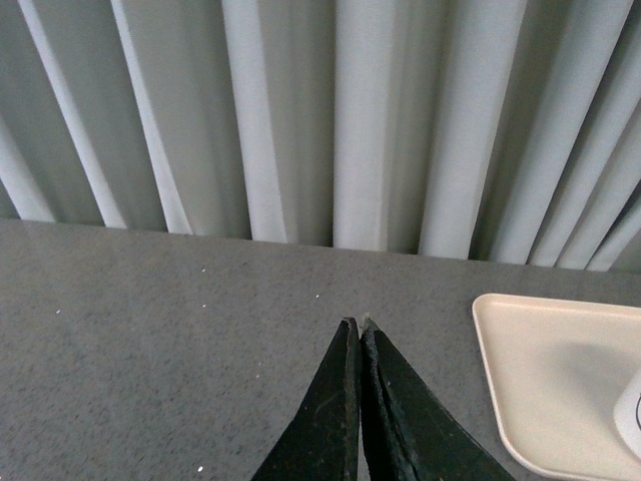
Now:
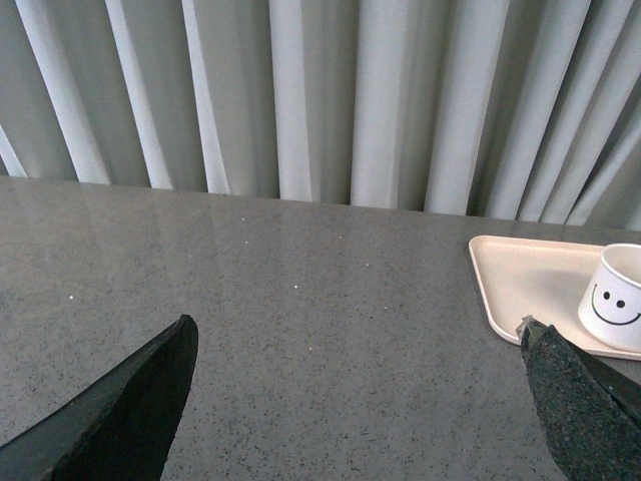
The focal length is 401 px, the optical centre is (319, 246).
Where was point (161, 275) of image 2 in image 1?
[92, 360]
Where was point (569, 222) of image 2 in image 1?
[591, 268]
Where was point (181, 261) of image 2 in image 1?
[121, 336]
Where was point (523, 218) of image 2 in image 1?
[536, 263]
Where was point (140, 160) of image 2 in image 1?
[90, 194]
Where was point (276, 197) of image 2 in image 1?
[247, 238]
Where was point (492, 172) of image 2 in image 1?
[499, 210]
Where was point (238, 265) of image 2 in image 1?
[190, 342]
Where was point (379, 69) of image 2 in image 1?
[360, 93]
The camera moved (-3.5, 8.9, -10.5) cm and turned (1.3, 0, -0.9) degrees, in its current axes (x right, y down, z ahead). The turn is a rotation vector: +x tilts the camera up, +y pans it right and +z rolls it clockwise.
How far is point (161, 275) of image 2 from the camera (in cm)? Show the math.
In image 1: (92, 360)
Lens distortion: small
Without the rotation = (92, 360) rotated by (-1.3, 0, 0.9) degrees = (89, 366)
Shift in y = 366 - 275 = 91 px
Pixels from centre = 366 - 246 = 120 px
Depth = (focal length · move down - pixels from centre · move ahead) / shift = (401 · 8.9 - 120 · (-10.5)) / 91 = (3568.9 - (-1260)) / 91 = 4828.9 / 91 = 53.1 cm
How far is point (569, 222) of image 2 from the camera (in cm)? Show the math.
In image 1: (591, 268)
Lens distortion: small
Without the rotation = (591, 268) rotated by (-1.3, 0, 0.9) degrees = (591, 281)
Shift in y = 281 - 222 = 59 px
Pixels from centre = 281 - 246 = 35 px
Depth = (focal length · move down - pixels from centre · move ahead) / shift = (401 · 8.9 - 35 · (-10.5)) / 59 = (3568.9 - (-367.5)) / 59 = 3936.4 / 59 = 66.7 cm
